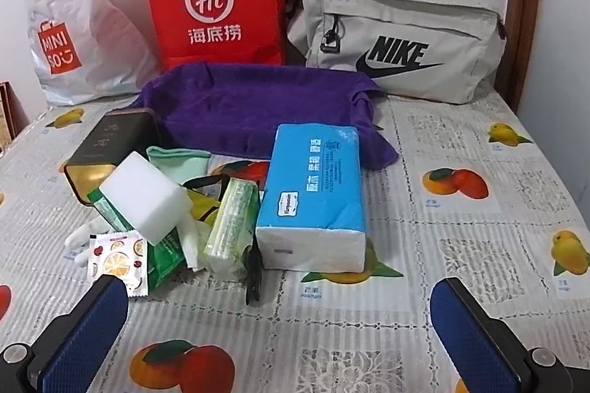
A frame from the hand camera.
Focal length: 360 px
From the camera's point of view, which is nearer: the white sponge block or the purple towel?
=> the white sponge block
Before the grasp: does the blue tissue pack fit within a 0.04 m grip aperture?
=> no
I want to know how far the purple towel at 228,110 is from the white sponge block at 145,196. Measure in metres. Roughly is fine.
=> 0.29 m
